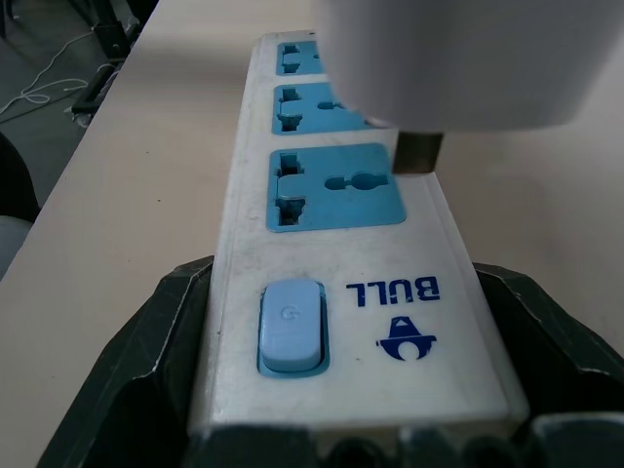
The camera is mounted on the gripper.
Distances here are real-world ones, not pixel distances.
### Let me check the distance from pixel [404, 23] to pixel [237, 282]. Reply in plain English.
The 3D distance between pixel [404, 23] and pixel [237, 282] comes to 2.2 inches.

### Pixel [404, 23] is less than 2 inches from camera, true?
No.

### I want to know how far pixel [498, 341] is from pixel [378, 258]. Reply in plain English.
The estimated distance from pixel [378, 258] to pixel [498, 341] is 1.0 inches.

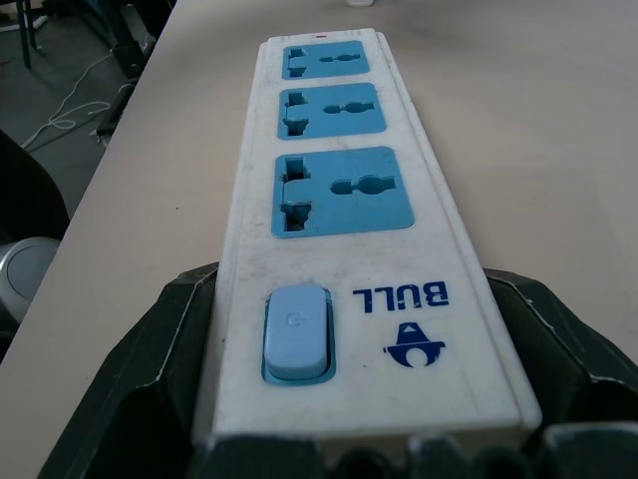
### Let me check the distance from pixel [291, 395] to pixel [219, 358]. Reply in plain English.
The 3D distance between pixel [291, 395] and pixel [219, 358] comes to 0.6 inches.

### Pixel [328, 252] is less than 2.1 inches from camera, true?
No.

### I want to know how far pixel [432, 360] is from pixel [333, 130]. Reply in plain English.
The estimated distance from pixel [333, 130] to pixel [432, 360] is 2.8 inches.

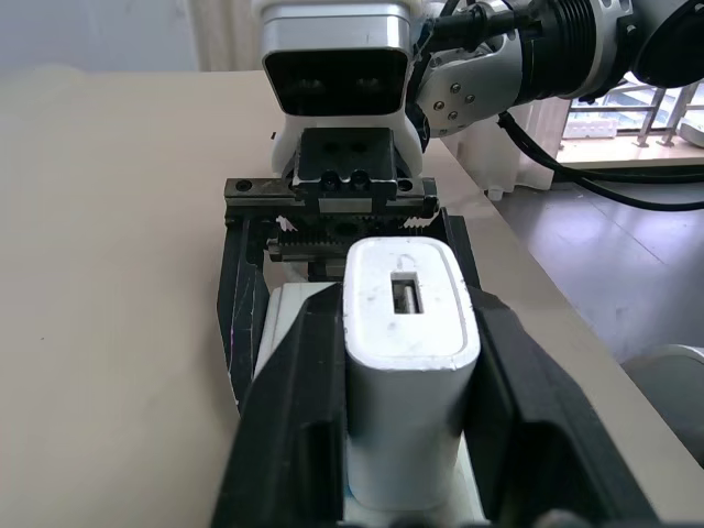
### Let me check the distance from pixel [110, 342] to pixel [407, 131]. Reply in plain English.
The 3D distance between pixel [110, 342] and pixel [407, 131] comes to 6.3 inches.

### Pixel [650, 55] is less than 6 inches from camera, true?
No.

### I want to know how far pixel [253, 213] is from pixel [177, 311]. Reply in plain English.
The estimated distance from pixel [177, 311] to pixel [253, 213] is 3.0 inches.

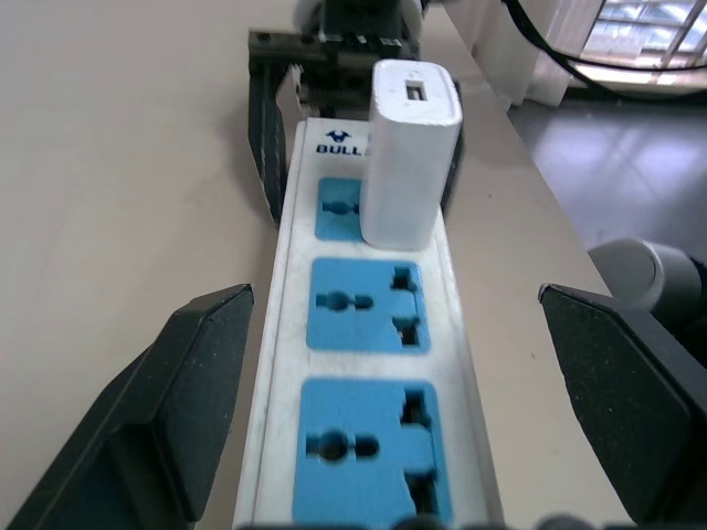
### Let me check the distance from pixel [315, 126] to pixel [363, 200]. Reply in plain English.
The 3D distance between pixel [315, 126] and pixel [363, 200] comes to 2.7 inches.

### Pixel [422, 438] is less than 8 inches from camera, true?
Yes.

### I want to know how far pixel [485, 508] is from pixel [422, 438]. Reply in plain English.
The estimated distance from pixel [422, 438] to pixel [485, 508] is 0.8 inches.

